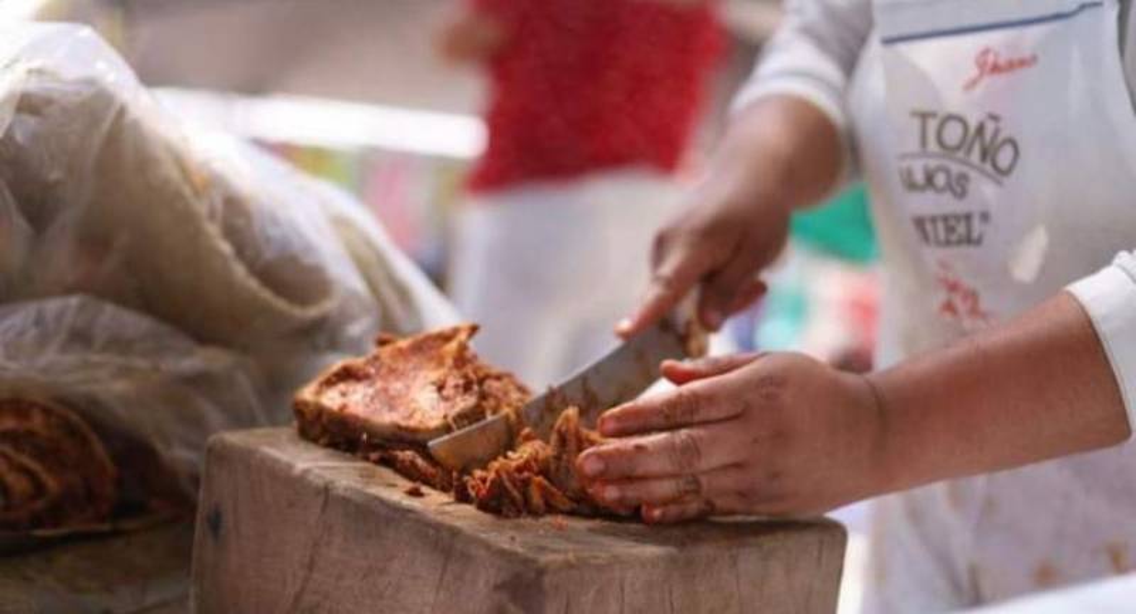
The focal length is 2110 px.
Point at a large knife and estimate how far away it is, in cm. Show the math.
Location: (571, 392)
Endpoints: (438, 461), (687, 338)
Span in the image = √((687 - 438)² + (461 - 338)²) = 278 px
Physical span ≈ 17.0 cm
Depth = focal length · physical span / span in the image = 2110 · 17.0 / 278 = 129.0 cm
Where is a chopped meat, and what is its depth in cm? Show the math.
Location: (440, 405)
Endpoints: (321, 377), (619, 510)
Span in the image = √((619 - 321)² + (510 - 377)²) = 326 px
Physical span ≈ 19.0 cm
Depth = focal length · physical span / span in the image = 2110 · 19.0 / 326 = 123.0 cm
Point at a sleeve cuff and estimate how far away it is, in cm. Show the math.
Location: (812, 98)
Endpoints: (756, 78), (855, 158)
Span in the image = √((855 - 756)² + (158 - 78)²) = 127 px
Physical span ≈ 9.5 cm
Depth = focal length · physical span / span in the image = 2110 · 9.5 / 127 = 157.8 cm
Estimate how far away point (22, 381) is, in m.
1.254
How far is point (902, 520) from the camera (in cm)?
153.6
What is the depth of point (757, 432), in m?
1.126
